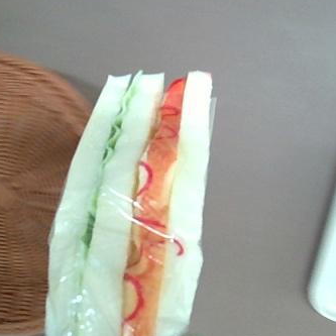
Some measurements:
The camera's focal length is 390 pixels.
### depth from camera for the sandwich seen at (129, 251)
11.7 centimeters

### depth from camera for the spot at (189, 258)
12.2 centimeters

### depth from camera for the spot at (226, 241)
42.0 centimeters

